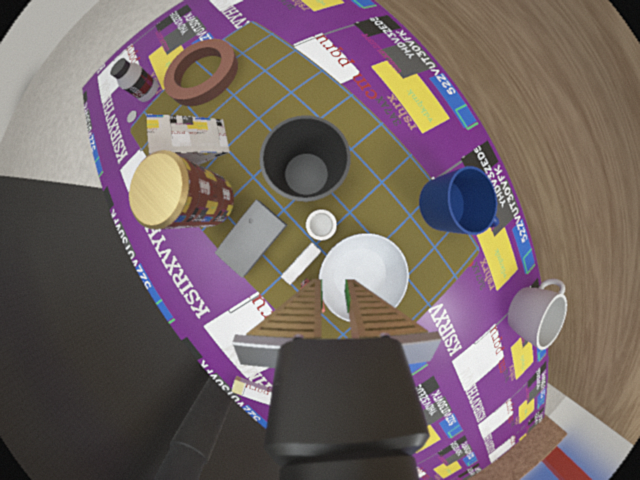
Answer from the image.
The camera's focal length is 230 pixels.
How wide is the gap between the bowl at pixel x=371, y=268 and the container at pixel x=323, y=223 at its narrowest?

~11 millimetres.

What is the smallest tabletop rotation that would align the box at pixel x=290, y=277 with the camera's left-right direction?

~47 deg.

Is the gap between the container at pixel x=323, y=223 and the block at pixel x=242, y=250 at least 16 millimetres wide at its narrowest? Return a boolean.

True

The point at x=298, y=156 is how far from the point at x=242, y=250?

~129 millimetres.

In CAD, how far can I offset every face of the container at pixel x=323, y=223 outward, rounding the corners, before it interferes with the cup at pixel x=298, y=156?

~15 millimetres.

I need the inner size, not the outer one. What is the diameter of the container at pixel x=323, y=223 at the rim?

~26 millimetres.

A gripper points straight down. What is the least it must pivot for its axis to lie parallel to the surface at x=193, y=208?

~0 deg.

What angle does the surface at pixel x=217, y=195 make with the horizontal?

~90 deg.

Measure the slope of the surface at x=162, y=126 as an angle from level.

~53 deg.

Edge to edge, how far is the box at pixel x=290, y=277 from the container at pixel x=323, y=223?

~7 millimetres.

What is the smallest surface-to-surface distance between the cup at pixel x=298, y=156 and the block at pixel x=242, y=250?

~29 millimetres.

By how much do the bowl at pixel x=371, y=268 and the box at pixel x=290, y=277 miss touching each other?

~10 millimetres.

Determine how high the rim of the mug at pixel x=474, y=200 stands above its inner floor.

~65 millimetres.

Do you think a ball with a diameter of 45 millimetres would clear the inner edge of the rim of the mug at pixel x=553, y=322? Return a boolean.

True

